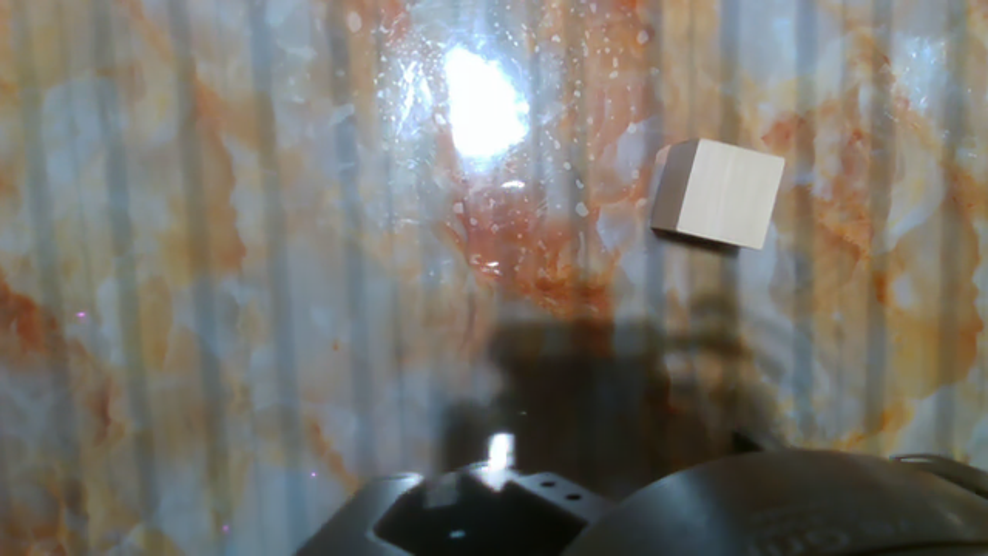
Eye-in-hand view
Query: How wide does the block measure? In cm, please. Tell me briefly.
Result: 5.1 centimeters
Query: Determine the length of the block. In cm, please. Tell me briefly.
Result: 7.3 centimeters.
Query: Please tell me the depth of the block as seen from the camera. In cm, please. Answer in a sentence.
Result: Its depth is about 37.0 centimeters.
